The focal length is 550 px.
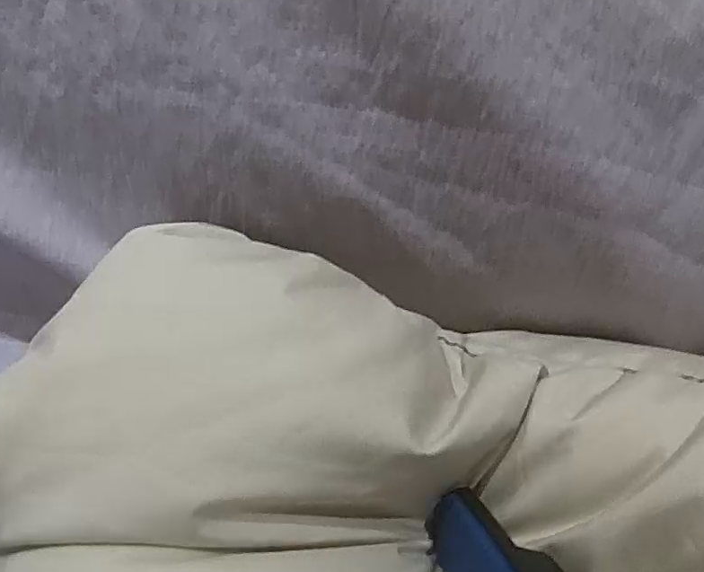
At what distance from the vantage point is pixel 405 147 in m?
0.140

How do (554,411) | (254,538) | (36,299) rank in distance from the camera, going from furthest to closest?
(36,299)
(554,411)
(254,538)

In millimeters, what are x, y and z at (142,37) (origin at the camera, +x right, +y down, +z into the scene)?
(-53, -70, 133)

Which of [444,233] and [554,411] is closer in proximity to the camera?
[554,411]

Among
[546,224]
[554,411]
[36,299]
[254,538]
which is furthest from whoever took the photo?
[36,299]

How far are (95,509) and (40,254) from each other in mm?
100

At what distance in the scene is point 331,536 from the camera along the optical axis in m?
0.101

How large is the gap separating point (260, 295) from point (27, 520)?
6.7 cm

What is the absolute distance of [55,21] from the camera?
132mm

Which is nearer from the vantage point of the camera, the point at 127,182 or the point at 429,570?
the point at 429,570

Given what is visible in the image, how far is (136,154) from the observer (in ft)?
0.478

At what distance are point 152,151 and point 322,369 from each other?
0.272ft

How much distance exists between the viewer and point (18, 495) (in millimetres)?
90

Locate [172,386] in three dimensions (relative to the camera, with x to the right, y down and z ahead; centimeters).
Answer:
(-3.4, 1.9, 10.0)

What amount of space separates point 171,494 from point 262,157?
8.9cm

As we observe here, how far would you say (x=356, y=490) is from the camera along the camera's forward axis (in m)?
0.103

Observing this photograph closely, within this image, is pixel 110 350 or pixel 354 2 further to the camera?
pixel 354 2

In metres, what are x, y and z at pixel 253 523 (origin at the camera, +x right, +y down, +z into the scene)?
(-0.017, 0.044, 0.095)

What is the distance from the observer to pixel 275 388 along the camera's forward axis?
0.336ft

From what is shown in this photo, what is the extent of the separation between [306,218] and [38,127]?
8.7 centimetres

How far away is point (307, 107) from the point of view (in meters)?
0.137

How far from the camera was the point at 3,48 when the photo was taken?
0.135 m
